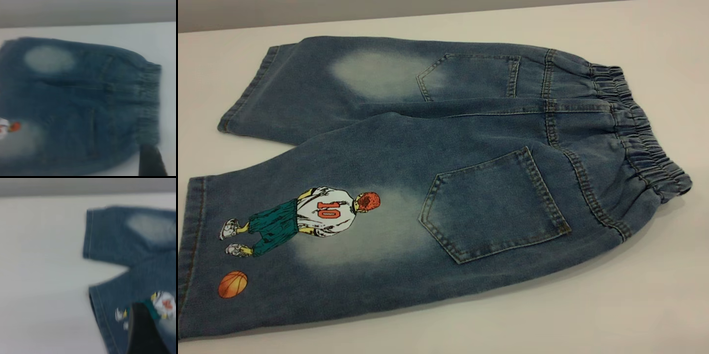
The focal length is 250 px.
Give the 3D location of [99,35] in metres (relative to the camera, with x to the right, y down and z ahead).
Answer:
(0.034, -0.159, 0.760)

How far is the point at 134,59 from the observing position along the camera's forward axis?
2.083 ft

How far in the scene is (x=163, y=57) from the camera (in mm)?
640

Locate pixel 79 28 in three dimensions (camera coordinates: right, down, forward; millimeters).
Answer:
(-26, -190, 805)

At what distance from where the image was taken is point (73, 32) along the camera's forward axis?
798mm

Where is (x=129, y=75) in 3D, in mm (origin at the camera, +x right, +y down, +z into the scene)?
(101, -30, 598)

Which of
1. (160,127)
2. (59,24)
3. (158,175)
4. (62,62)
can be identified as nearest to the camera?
(158,175)

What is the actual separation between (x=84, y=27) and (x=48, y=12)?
0.160 meters

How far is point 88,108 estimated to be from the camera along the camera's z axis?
1.810 feet

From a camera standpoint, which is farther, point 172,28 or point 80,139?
point 172,28

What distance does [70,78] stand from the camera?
0.632 metres

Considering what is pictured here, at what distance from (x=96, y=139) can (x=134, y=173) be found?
0.319ft

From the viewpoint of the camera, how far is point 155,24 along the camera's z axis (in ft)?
2.420

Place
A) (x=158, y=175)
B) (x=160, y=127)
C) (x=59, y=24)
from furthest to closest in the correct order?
(x=59, y=24) > (x=160, y=127) > (x=158, y=175)

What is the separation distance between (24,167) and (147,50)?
1.380 feet

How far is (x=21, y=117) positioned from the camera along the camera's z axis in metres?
0.590

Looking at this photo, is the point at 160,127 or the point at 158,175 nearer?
the point at 158,175

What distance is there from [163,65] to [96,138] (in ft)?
0.862

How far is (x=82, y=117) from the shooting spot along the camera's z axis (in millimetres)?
541

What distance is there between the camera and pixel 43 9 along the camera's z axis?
0.875m

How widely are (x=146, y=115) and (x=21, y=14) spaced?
625 millimetres

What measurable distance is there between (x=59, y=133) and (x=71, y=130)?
1.08 inches

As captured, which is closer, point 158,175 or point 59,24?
point 158,175
